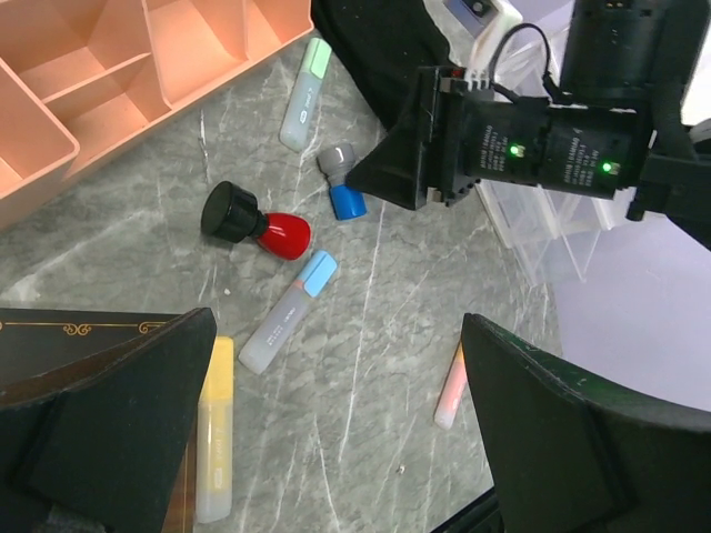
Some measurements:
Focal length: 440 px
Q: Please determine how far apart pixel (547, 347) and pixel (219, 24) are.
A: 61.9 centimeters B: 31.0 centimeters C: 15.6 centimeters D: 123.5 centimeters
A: A
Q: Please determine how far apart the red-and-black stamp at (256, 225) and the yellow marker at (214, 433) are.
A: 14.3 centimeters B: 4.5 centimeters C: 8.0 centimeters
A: A
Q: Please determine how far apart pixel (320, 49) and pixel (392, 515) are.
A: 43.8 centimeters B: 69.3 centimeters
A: A
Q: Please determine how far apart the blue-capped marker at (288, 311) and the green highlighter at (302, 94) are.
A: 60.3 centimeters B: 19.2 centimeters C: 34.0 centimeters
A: B
